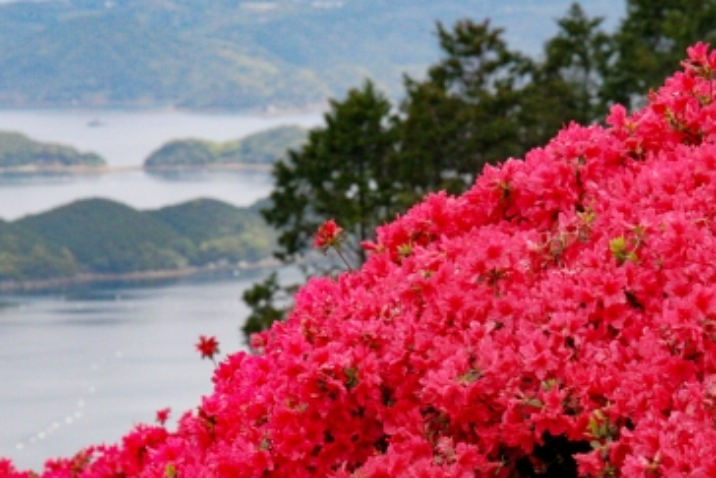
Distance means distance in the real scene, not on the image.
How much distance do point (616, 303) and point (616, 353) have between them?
17 centimetres

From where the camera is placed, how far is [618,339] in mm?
3145

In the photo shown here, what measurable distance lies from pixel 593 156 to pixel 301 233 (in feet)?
85.6

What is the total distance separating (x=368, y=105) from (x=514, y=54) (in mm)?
6523

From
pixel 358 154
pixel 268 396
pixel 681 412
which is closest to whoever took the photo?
pixel 681 412

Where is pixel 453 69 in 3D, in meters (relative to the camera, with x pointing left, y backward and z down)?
(-2.65, -34.94, -4.69)

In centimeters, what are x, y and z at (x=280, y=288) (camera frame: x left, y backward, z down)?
(184, -3020, 117)

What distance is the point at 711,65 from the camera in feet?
14.3

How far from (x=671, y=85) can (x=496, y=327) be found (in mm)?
1393

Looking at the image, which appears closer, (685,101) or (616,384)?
(616,384)

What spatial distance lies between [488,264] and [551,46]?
3464cm

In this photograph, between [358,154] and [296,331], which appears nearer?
[296,331]

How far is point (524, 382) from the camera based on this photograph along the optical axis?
3.16 meters

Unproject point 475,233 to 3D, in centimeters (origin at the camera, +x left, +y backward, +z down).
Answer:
(-37, -401, -2)

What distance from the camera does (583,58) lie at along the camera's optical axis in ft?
125

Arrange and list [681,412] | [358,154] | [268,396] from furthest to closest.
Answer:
[358,154] > [268,396] > [681,412]

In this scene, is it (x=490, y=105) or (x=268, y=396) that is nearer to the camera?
(x=268, y=396)

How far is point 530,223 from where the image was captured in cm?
400

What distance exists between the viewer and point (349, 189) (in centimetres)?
2973

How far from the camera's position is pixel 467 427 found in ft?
10.5

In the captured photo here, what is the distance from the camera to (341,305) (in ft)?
12.5

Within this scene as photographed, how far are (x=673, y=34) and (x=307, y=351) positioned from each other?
3233cm

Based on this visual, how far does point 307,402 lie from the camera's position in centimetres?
343
